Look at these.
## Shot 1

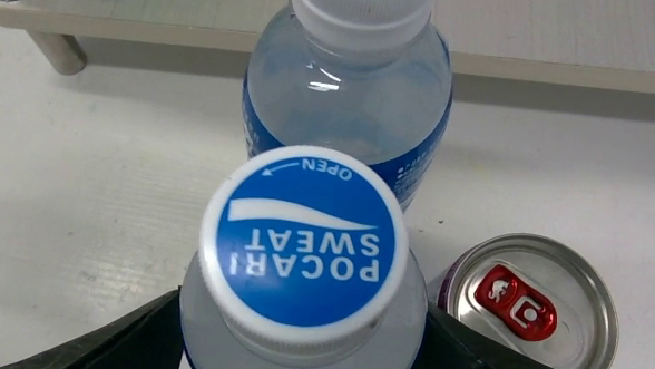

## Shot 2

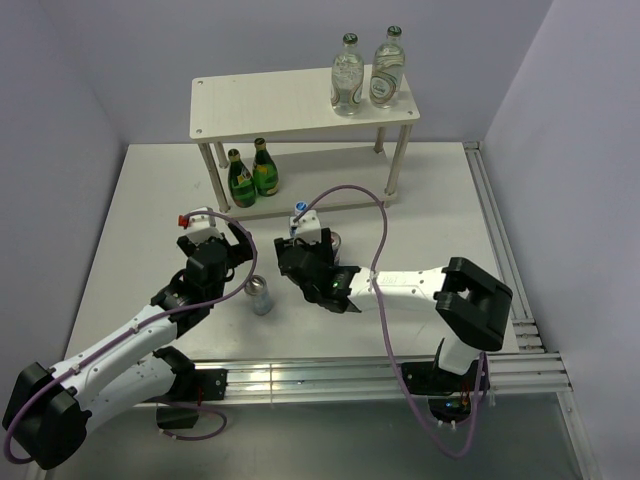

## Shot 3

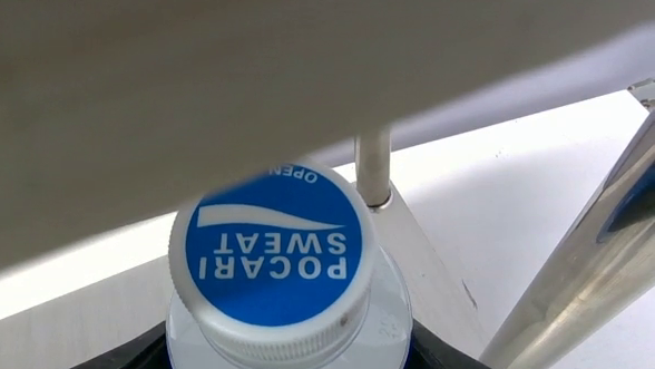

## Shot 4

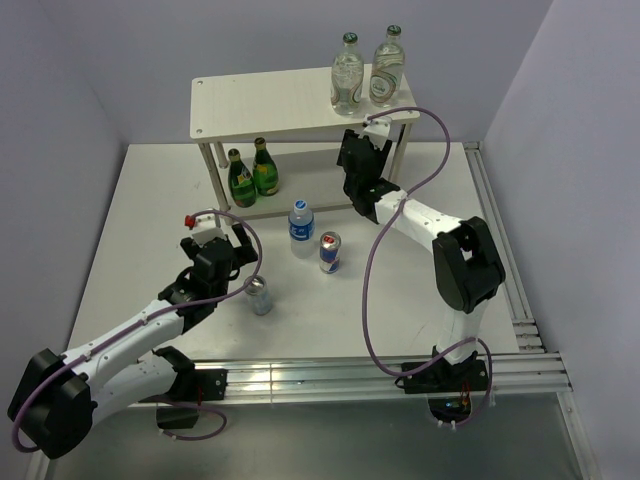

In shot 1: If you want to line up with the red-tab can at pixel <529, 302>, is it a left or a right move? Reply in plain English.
The red-tab can at pixel <529, 302>? right.
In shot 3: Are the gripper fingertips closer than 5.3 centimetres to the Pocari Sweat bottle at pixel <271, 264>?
no
